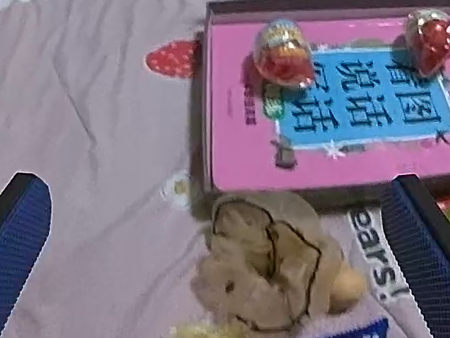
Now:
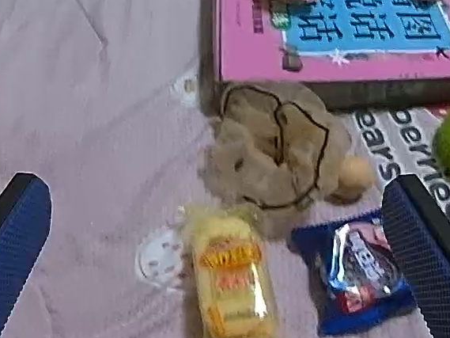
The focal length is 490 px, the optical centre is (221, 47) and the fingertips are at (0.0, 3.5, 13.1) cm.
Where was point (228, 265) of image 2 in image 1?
out of view
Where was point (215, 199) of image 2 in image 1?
[207, 313]
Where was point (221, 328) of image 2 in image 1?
out of view
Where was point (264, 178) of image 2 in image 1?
[256, 296]
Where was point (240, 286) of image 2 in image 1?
out of view
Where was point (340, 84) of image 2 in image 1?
[335, 187]
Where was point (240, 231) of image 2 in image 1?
out of view
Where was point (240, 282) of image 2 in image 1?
out of view
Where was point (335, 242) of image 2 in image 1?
out of view
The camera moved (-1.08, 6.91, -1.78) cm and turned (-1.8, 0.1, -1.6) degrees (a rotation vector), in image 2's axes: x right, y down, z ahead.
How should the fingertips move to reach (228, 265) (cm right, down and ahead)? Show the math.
In image 1: out of view, so can't triangulate
Depth by eye ~ 26.4 cm
Right of the camera ~ 0.4 cm
Down from the camera ~ 12.6 cm
Offset = (right, down, depth) - fingertips = (0.4, 12.6, 26.4) - (0.0, 3.5, 13.1) = (0.4, 9.1, 13.3) cm
Would the fingertips close on that exact spot? no
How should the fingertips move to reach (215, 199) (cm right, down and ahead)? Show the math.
In image 1: (207, 313)
Lens distortion: too large to triangulate
Depth by eye ~ 32.4 cm
Right of the camera ~ -0.4 cm
Down from the camera ~ 10.3 cm
Offset = (right, down, depth) - fingertips = (-0.4, 10.3, 32.4) - (0.0, 3.5, 13.1) = (-0.4, 6.8, 19.3) cm
Would the fingertips close on that exact spot? no
